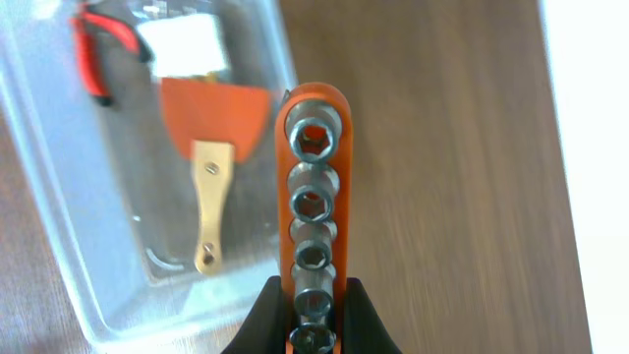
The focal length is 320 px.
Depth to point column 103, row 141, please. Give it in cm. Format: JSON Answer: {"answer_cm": 30.5}
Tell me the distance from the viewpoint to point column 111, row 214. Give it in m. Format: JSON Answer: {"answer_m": 0.308}
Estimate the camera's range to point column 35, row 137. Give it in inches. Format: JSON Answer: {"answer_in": 11.6}
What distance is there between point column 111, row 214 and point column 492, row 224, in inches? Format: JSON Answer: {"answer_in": 16.8}
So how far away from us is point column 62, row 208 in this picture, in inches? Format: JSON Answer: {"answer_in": 11.8}
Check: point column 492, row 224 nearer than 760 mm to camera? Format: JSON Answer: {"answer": true}
